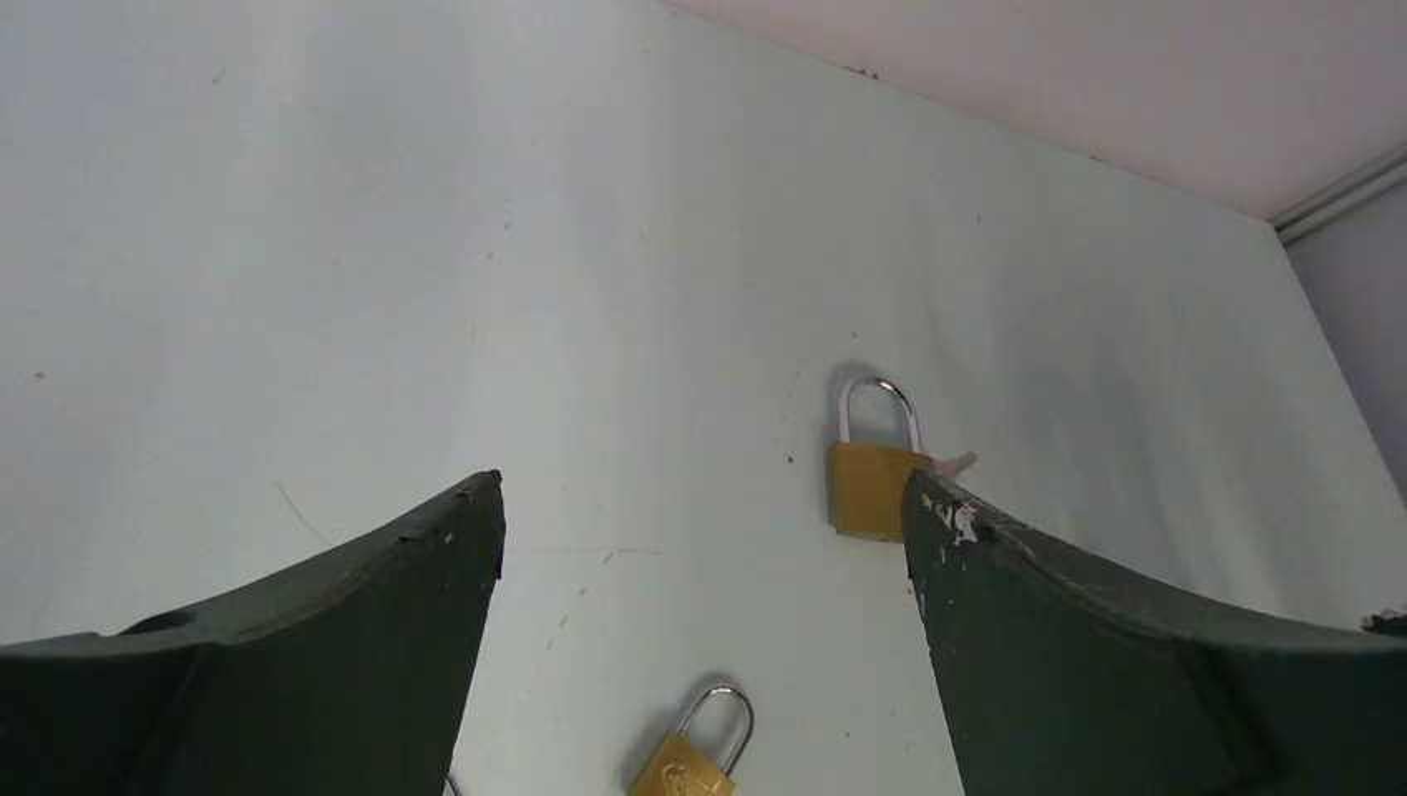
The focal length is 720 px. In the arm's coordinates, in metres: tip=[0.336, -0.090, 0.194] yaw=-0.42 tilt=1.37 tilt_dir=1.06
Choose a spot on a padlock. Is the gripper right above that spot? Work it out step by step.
Padlock: pixel (871, 468)
Where the gripper would land: (534, 633)
Gap right in the image ≈ 0.168 m
Gap up in the image ≈ 0.095 m
Image right, in the arm's axes = (cos(yaw), sin(yaw)) = (cos(-0.42), sin(-0.42)) = (0.913, -0.408)
Image up, in the arm's axes = (-sin(yaw), cos(yaw)) = (0.408, 0.913)
Move = gap right × image right + gap up × image up = 0.168 × (0.913, -0.408) + 0.095 × (0.408, 0.913) = (0.192, 0.018) m
Target = tip + move = (0.336, -0.090) + (0.192, 0.018) = (0.528, -0.072) m
Distance to move = √(0.192² + 0.018²) = 0.193 m
Lined up (within 0.02 m)? 0.193 ≥ 0.02, so no
